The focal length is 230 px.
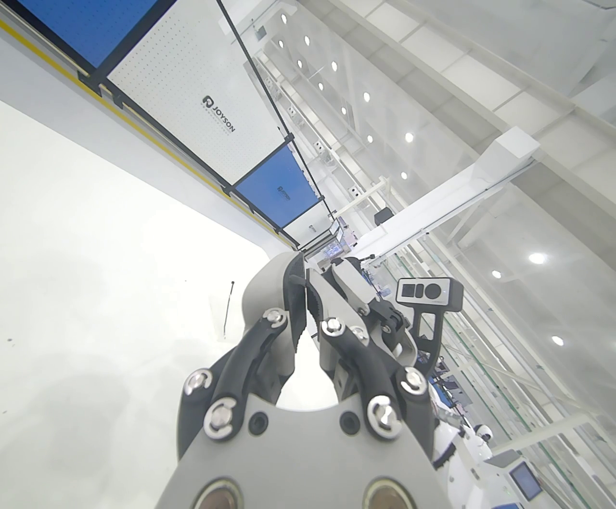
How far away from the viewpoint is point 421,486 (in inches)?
1.91

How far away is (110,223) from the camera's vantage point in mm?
294

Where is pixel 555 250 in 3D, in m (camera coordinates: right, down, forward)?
(3.632, -0.281, 3.054)

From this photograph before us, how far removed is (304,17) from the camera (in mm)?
4874

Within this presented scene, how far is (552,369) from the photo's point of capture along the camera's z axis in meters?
3.75

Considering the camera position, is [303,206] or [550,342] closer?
[303,206]

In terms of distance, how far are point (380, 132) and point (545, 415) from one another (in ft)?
21.08

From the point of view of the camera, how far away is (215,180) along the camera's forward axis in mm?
2328

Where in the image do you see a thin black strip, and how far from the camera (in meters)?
(228, 309), 0.409 meters

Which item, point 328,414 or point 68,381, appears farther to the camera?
point 68,381

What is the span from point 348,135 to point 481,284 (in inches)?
179.04

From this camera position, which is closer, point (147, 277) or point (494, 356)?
point (147, 277)

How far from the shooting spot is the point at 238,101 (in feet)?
5.92

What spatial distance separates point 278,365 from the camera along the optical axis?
0.09 meters

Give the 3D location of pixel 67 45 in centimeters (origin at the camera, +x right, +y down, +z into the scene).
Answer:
(-150.2, -141.5, 128.2)

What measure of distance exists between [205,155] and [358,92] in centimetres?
435.1

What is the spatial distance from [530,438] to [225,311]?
6.20m

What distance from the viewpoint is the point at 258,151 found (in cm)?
222.8
